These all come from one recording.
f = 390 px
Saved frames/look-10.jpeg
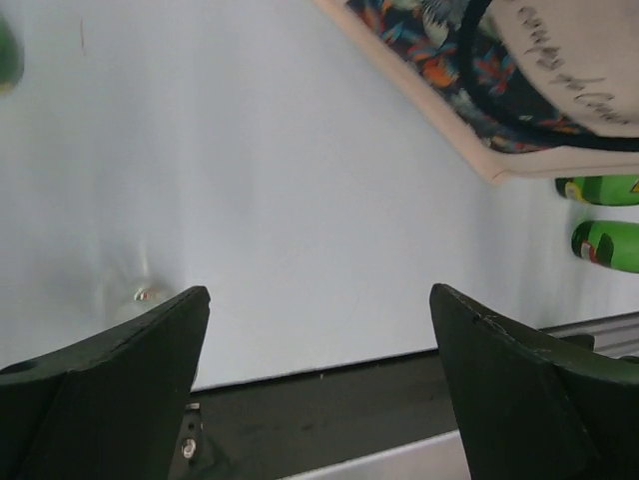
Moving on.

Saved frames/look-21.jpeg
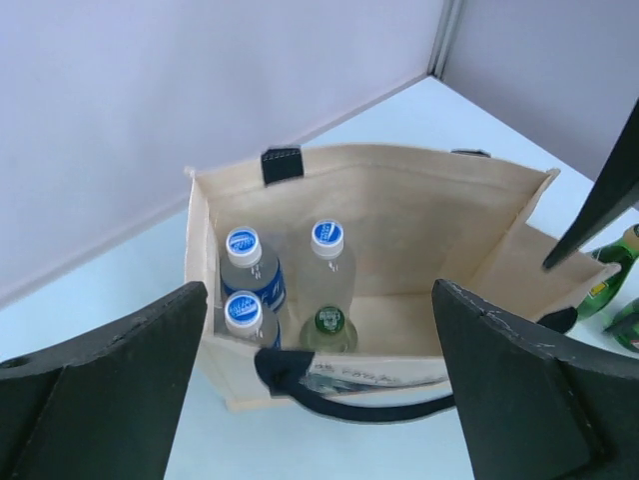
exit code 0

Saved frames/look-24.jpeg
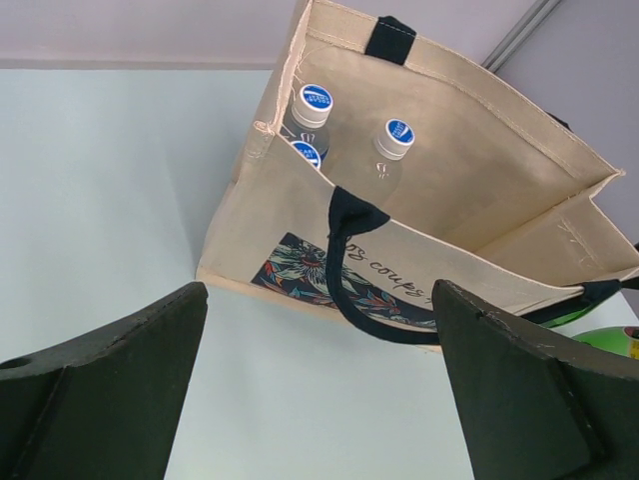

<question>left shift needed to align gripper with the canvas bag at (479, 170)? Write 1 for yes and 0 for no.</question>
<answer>0</answer>
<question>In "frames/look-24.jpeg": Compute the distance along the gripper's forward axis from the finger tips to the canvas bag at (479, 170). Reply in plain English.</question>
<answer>It's 24.2 centimeters.</answer>
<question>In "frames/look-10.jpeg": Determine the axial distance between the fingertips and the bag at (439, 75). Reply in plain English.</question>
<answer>26.1 centimeters.</answer>
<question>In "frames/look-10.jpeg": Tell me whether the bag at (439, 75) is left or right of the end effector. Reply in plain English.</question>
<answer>Right, I think.</answer>
